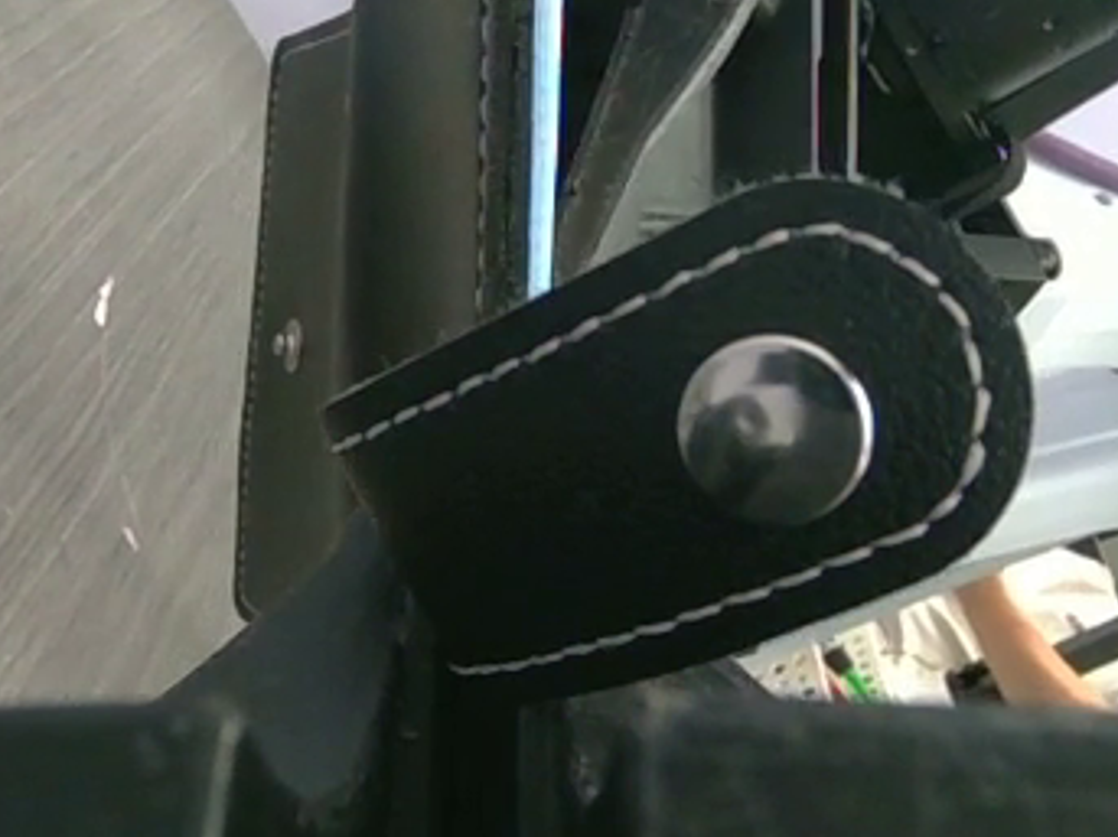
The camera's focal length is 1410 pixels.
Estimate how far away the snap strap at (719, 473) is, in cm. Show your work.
Actual size ≈ 2.1 cm
Opposite edges: (613, 262), (796, 626)
Apparent size = √((796 − 613)² + (626 − 262)²) = 407 px
Depth = focal length × actual size ÷ apparent size = 1410 × 2.1 ÷ 407 = 7.3 cm
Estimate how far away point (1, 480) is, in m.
0.392
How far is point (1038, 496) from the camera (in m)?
0.487
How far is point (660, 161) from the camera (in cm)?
20.4
